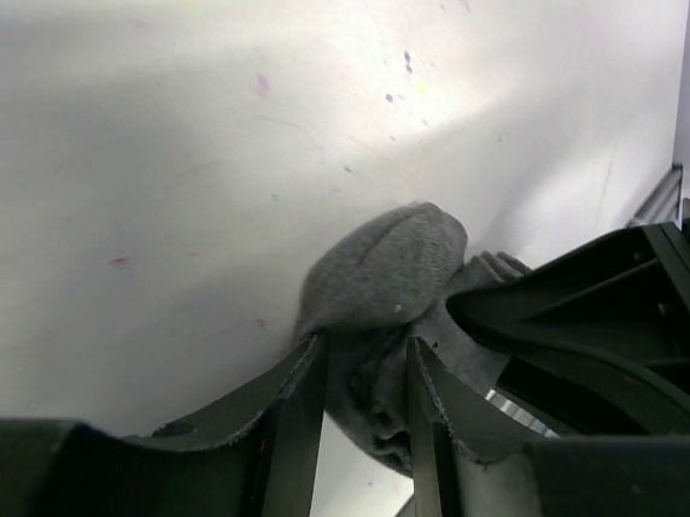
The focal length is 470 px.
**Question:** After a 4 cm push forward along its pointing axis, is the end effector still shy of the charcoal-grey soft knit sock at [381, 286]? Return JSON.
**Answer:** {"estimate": false}

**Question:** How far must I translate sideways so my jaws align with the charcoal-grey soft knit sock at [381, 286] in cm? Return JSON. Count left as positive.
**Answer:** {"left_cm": -0.5}

